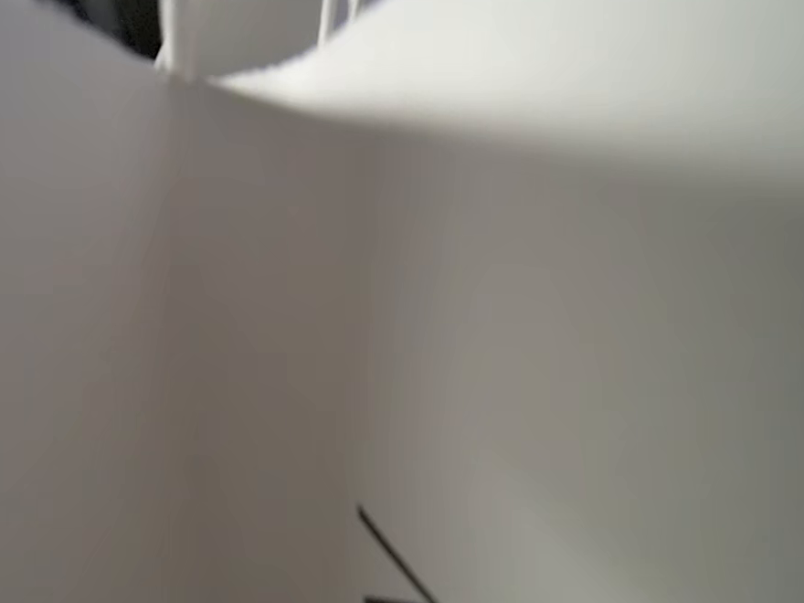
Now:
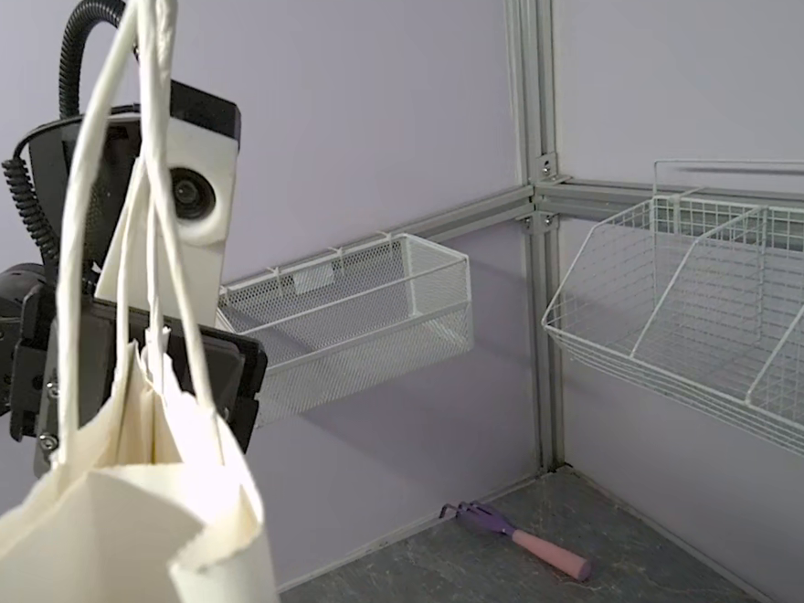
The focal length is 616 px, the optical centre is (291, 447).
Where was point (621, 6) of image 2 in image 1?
out of view
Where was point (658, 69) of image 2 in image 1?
out of view
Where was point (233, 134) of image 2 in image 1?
moved
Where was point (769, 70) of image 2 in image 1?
out of view
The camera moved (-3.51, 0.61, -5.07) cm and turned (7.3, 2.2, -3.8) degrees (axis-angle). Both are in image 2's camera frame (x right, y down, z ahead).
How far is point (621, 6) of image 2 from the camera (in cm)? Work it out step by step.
Same point in image 1: out of view, so can't triangulate
Depth ≈ 62.6 cm
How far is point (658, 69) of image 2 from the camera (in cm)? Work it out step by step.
Same point in image 1: out of view, so can't triangulate
Depth ≈ 60.8 cm
